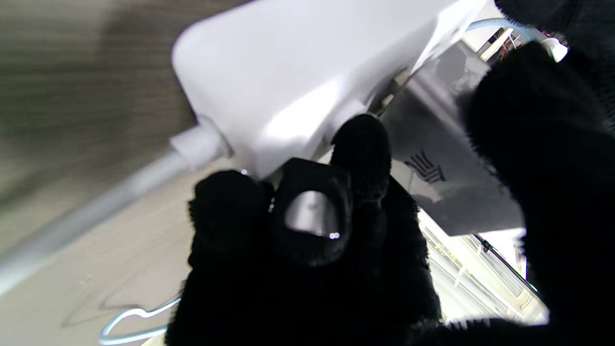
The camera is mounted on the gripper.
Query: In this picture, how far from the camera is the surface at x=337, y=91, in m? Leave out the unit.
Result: 0.065
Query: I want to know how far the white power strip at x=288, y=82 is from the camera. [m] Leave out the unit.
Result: 0.058
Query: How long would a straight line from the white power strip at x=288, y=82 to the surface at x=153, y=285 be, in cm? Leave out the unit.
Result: 19.3
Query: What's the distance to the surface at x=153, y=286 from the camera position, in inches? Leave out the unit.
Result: 7.3
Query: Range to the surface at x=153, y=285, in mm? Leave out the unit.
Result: 184
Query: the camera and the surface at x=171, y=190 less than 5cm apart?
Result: no
